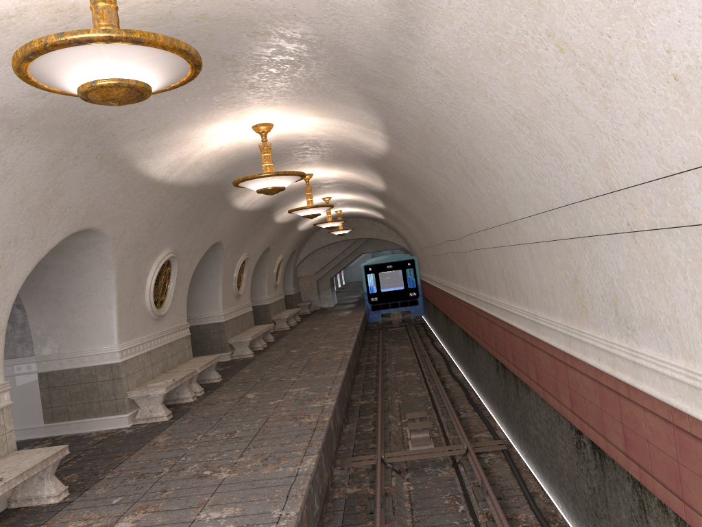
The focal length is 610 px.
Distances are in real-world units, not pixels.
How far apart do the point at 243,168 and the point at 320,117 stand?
10.1ft

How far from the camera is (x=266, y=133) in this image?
8290mm

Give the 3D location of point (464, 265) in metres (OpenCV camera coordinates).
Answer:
(2.01, 0.03, 10.79)

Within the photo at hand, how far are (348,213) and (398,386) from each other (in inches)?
426

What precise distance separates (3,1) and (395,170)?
6964 millimetres

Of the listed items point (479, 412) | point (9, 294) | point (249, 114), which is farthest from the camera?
point (479, 412)

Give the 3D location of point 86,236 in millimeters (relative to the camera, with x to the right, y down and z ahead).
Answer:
(-3516, -360, 8089)

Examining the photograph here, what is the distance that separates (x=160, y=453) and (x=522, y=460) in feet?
15.6

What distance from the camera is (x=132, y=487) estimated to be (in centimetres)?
624

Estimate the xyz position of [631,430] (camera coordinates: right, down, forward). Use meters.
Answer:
(1.87, 1.11, 4.04)

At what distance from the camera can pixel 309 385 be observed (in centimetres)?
1041

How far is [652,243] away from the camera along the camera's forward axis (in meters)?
3.15

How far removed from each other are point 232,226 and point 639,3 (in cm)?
1233

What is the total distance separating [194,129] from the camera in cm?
757

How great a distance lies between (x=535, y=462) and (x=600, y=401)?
355 centimetres

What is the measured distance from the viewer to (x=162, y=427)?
8782 millimetres

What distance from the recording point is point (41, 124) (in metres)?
5.38

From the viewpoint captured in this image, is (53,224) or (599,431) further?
(53,224)

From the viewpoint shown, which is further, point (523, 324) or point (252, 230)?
point (252, 230)

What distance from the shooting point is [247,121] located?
7.97 meters

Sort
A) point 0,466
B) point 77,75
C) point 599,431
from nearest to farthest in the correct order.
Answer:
point 77,75
point 599,431
point 0,466

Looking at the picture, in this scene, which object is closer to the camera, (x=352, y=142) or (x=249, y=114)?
(x=249, y=114)

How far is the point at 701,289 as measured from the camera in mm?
2803
